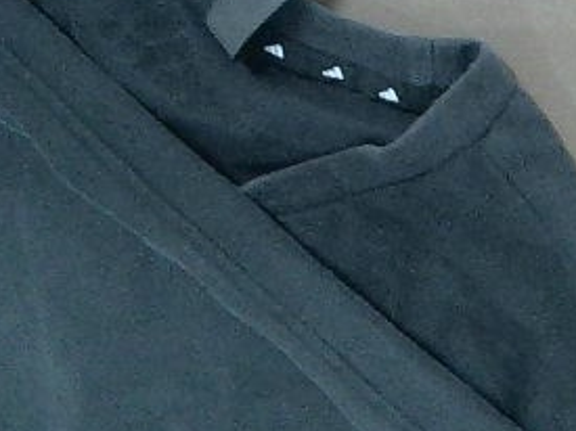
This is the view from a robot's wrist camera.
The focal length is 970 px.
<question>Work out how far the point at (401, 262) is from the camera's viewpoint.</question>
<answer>Somewhere near 295 millimetres.</answer>
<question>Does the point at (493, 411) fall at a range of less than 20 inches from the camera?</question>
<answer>Yes</answer>
